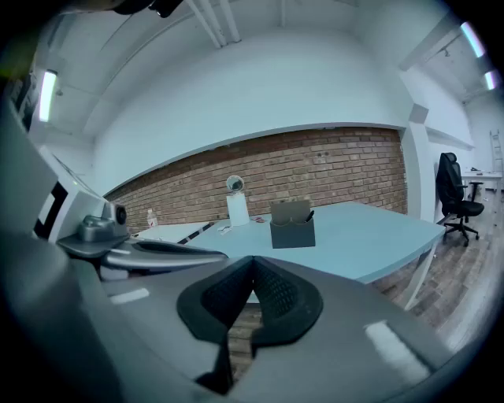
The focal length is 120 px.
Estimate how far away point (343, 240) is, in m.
0.356
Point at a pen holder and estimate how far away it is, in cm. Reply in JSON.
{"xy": [293, 223], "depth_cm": 39.9}
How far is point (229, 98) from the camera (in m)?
0.794
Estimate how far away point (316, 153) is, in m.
0.873
